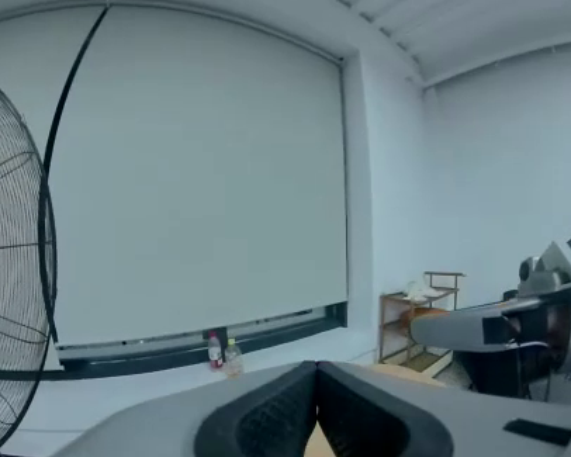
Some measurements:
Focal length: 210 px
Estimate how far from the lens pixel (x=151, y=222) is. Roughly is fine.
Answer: That's 96 centimeters.
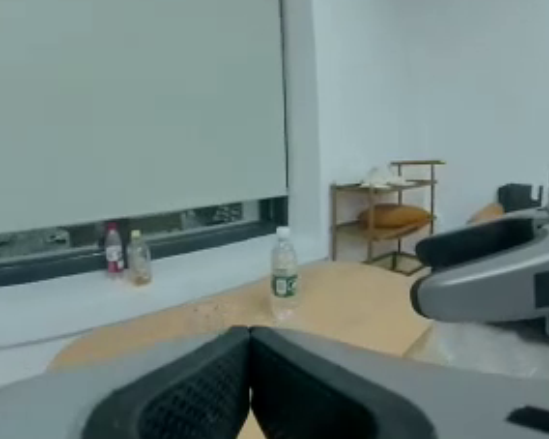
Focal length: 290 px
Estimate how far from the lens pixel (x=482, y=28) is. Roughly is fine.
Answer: That's 154 centimeters.
